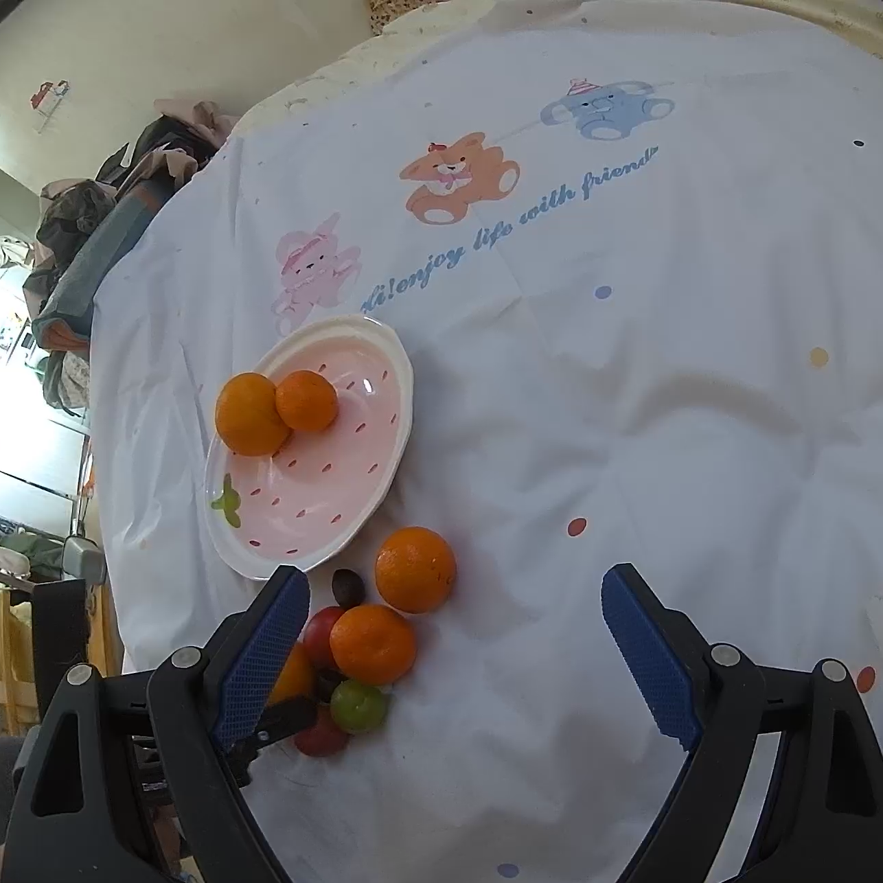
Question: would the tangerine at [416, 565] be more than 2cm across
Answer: Yes.

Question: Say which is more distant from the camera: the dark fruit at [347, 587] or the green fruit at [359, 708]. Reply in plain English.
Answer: Between the dark fruit at [347, 587] and the green fruit at [359, 708], the object deeper in the scene is the dark fruit.

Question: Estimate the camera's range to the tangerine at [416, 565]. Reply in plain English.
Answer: The tangerine at [416, 565] sits 19.2cm from the camera.

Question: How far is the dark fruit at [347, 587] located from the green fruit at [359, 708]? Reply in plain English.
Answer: The dark fruit at [347, 587] and the green fruit at [359, 708] are 7.1cm apart.

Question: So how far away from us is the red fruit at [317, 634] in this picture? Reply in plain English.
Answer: The range from the camera to the red fruit at [317, 634] is 21.4cm.

